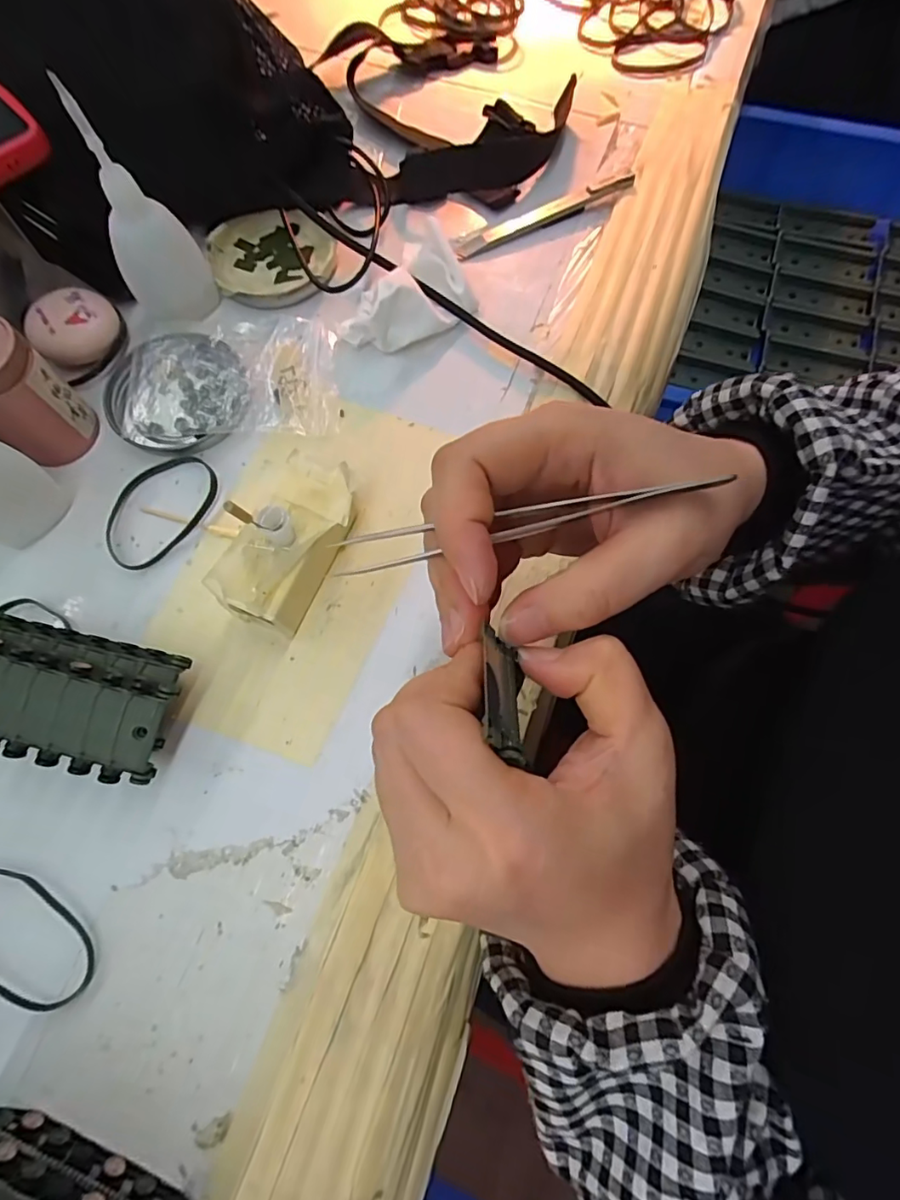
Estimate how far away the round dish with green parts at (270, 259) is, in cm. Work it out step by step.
Endpoints: (208, 259), (336, 259)
True size ≈ 8.2 cm
Size in the image = 336 - 208 = 128 px
Focal length ≈ 530 px
Distance = focal length · true size / size in the image = 530 · 8.2 / 128 = 34.0 cm
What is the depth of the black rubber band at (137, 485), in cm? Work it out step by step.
Endpoints: (109, 556), (208, 464)
True size ≈ 7.3 cm
Size in the image = √((208 - 109)² + (556 - 464)²) = 135 px
Distance = focal length · true size / size in the image = 530 · 7.3 / 135 = 28.7 cm
